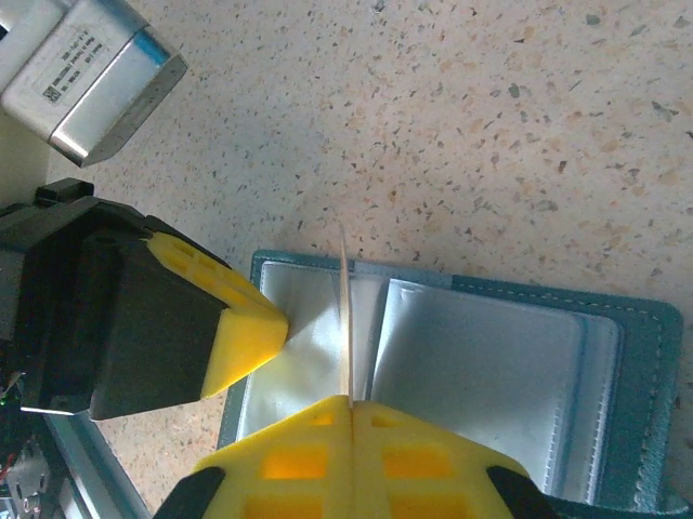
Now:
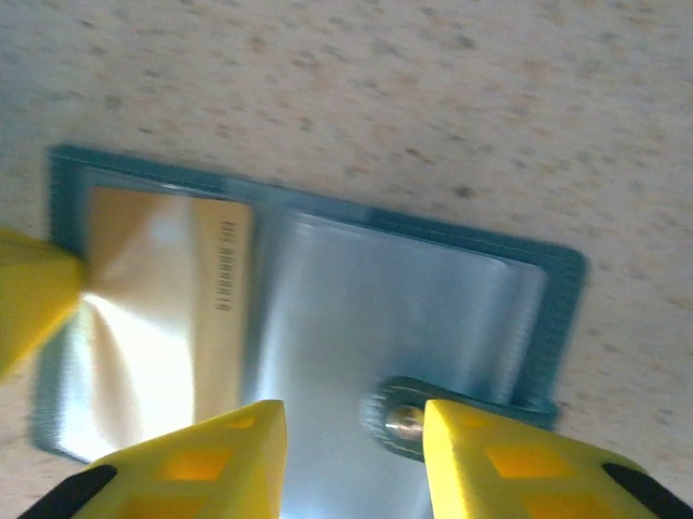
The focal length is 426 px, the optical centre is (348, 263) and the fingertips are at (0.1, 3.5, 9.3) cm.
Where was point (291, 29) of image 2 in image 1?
[416, 187]
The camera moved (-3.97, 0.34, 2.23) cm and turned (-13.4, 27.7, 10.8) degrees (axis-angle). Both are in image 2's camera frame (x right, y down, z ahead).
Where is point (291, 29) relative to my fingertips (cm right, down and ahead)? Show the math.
Same point in image 1: (416, 187)
Lens distortion: small
With the camera's turn undone = (416, 187) rotated by (13.4, -27.7, -10.8) degrees = (173, 77)
Shift in x = 173 - 291 = -118 px
Pixels from centre = 173 - 348 = -175 px
Depth = (focal length * move right - pixels from centre * move ahead) / shift = (426 * (-3.97) - (-175) * 2.23) / (-118) = (-1691.22 - (-390.25)) / (-118) = -1300.97 / (-118) = 11.0 cm
Right of the camera = (x - centre x) * depth / focal length = (291 - 348) * 11.0 / 426 = -1.5 cm
Down from the camera = (y - centre y) * depth / focal length = (29 - 263) * 11.0 / 426 = -6.0 cm
Offset = (right, down, depth) - fingertips = (-1.5, -6.0, 11.0) - (0.1, 3.5, 9.3) = (-1.6, -9.5, 1.7) cm
Between the fingers? no
